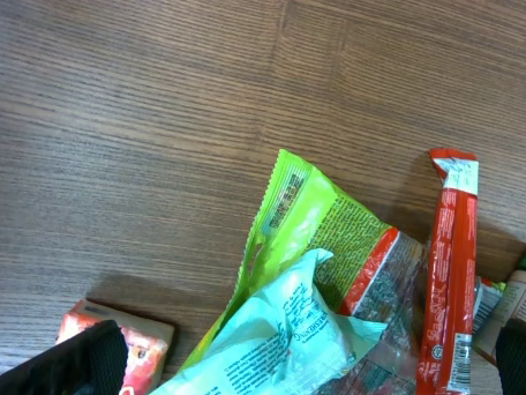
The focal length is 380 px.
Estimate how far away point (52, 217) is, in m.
0.20
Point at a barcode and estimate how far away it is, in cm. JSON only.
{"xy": [459, 380], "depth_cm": 20.8}
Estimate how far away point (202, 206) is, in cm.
21.4
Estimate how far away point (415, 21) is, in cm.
23.1
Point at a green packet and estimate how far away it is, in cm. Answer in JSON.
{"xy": [310, 217], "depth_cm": 21.2}
